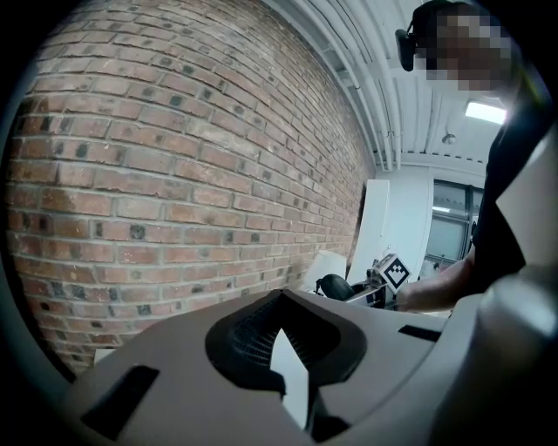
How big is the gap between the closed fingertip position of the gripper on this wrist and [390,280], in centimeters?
27.3

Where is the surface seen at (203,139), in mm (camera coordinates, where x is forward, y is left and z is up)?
(305, 210, 233)

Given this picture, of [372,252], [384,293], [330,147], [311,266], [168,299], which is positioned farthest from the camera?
[372,252]

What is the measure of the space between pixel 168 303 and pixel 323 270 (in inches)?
24.65

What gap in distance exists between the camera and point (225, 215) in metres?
0.398

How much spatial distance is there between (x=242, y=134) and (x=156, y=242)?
414 millimetres

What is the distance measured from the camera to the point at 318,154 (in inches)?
27.42

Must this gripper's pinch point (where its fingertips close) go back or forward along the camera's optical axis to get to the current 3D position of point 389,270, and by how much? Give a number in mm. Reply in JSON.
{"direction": "forward", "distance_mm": 122}

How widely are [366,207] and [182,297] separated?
181.2 cm

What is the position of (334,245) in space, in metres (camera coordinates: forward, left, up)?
(1.094, -0.491, -0.200)

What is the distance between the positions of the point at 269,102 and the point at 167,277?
2.323 feet

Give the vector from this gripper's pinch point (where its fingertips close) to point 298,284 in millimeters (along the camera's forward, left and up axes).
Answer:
(677, -121, -342)

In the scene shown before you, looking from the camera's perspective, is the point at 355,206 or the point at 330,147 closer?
the point at 330,147

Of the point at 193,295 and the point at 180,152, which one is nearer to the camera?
the point at 180,152

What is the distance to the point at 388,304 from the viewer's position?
216 mm

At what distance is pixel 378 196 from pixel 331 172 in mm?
972

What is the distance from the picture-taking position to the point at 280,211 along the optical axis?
22.16 inches

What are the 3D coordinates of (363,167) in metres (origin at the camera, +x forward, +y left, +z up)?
(1.451, -1.090, 0.707)

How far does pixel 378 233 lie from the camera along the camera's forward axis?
1.306 metres

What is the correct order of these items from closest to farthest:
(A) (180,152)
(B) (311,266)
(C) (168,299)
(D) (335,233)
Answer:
(A) (180,152) < (C) (168,299) < (B) (311,266) < (D) (335,233)

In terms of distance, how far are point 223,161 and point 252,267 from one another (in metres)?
0.401

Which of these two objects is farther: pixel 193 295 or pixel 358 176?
pixel 358 176

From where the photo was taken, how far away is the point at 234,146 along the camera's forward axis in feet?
1.227

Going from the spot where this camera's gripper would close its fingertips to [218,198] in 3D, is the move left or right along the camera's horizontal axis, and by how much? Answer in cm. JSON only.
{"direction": "left", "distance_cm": 18.8}

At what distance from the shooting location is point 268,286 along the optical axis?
59.7cm

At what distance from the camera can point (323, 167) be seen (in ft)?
2.488

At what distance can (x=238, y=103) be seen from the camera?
1.116 feet
